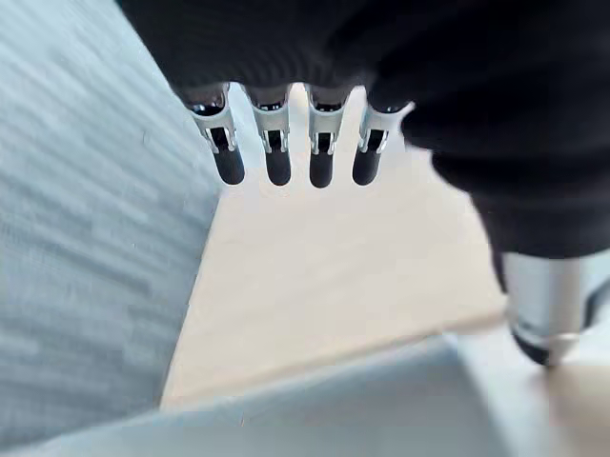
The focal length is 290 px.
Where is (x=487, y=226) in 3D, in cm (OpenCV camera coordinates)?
(3.8, -0.2, 6.3)

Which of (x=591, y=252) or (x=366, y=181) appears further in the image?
(x=366, y=181)

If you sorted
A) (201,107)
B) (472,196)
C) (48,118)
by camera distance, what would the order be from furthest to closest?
1. (48,118)
2. (201,107)
3. (472,196)

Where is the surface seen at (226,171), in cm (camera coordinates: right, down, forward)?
(-4.7, -3.5, 15.5)

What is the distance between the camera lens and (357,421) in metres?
0.146

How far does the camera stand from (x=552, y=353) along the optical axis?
0.130 meters

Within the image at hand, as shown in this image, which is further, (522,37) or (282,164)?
(282,164)

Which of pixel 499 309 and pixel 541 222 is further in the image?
pixel 499 309

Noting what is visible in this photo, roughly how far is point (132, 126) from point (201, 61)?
3.042 feet

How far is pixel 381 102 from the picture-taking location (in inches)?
2.42

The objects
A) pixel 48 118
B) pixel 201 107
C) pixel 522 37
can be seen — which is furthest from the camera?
pixel 48 118

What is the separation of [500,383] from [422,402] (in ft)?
0.148

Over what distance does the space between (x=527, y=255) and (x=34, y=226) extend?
0.801m

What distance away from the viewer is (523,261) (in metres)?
0.060

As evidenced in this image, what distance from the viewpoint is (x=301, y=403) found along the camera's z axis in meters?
0.160

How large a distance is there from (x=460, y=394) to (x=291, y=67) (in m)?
0.166

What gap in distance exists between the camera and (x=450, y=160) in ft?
0.199

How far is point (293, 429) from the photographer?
150 millimetres

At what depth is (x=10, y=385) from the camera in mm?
488

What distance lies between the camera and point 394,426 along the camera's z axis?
0.141 meters

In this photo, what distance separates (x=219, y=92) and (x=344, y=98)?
48 millimetres

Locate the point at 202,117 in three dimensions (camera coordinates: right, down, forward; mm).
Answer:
(-47, -51, 123)

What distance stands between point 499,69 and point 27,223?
80.2 cm
